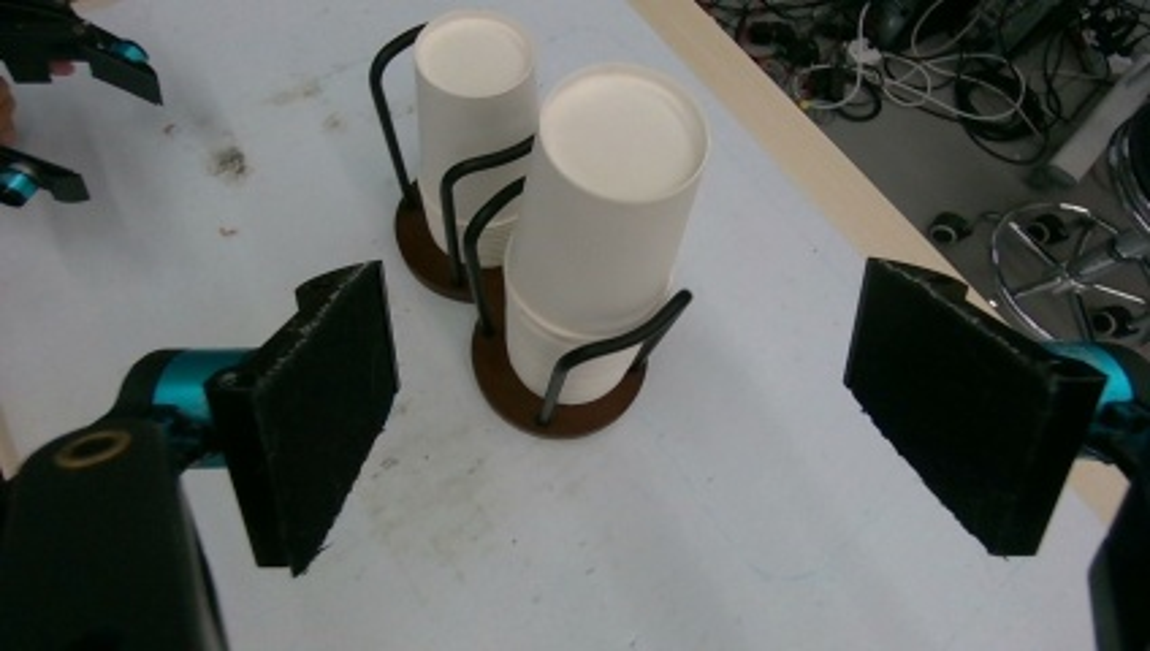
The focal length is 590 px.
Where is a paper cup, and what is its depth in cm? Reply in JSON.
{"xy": [619, 142], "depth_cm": 18.3}
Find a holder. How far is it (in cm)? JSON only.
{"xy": [549, 419], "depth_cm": 32.5}
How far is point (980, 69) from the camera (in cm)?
138.3
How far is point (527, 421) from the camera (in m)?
0.34
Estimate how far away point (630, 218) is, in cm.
18.2
